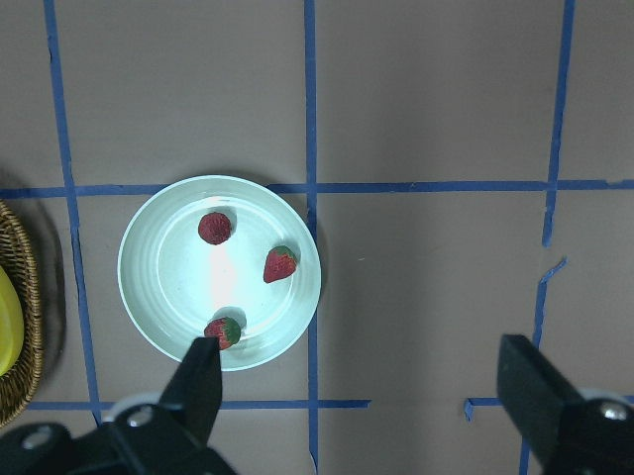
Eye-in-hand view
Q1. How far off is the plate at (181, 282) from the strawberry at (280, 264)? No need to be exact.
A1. About 113 mm apart.

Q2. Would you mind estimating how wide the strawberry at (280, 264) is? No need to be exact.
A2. About 30 mm across.

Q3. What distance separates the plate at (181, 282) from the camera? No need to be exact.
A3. Around 487 mm.

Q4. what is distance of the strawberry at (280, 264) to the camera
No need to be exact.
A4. I'd say 457 mm.

